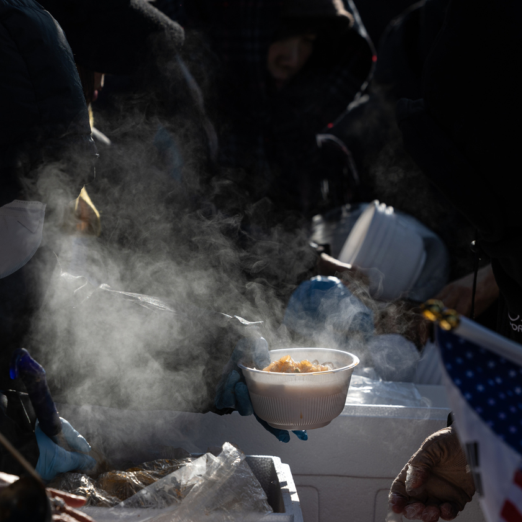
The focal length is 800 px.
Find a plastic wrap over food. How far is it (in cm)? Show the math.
Position in the image: (196, 500)
Opposite edges: (104, 521), (259, 483)
Apparent size = sqrt((259 - 104)^2 + (521 - 483)^2) = 160 px
Actual size ≈ 17.7 cm
Distance from the camera = focal length * actual size / apparent size = 800 * 17.7 / 160 = 88.5 cm
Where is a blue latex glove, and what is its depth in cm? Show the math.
Position in the image: (239, 386)
Opposite edges: (235, 344), (282, 442)
Apparent size = sqrt((282 - 235)^2 + (442 - 344)^2) = 109 px
Actual size ≈ 14.5 cm
Distance from the camera = focal length * actual size / apparent size = 800 * 14.5 / 109 = 106.4 cm
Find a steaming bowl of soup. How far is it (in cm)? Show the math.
Position in the image: (301, 388)
Opposite edges: (251, 401), (359, 362)
Apparent size = sqrt((359 - 251)^2 + (401 - 362)^2) = 115 px
Actual size ≈ 14.0 cm
Distance from the camera = focal length * actual size / apparent size = 800 * 14.0 / 115 = 97.4 cm
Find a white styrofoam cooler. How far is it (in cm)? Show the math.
Position in the image: (315, 464)
Opposite edges: (58, 405), (475, 499)
Apparent size = sqrt((475 - 58)^2 + (499 - 405)^2) = 427 px
Actual size ≈ 58.8 cm
Distance from the camera = focal length * actual size / apparent size = 800 * 58.8 / 427 = 110.2 cm
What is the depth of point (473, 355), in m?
0.638
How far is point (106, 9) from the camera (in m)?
1.188
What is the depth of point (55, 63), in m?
0.834
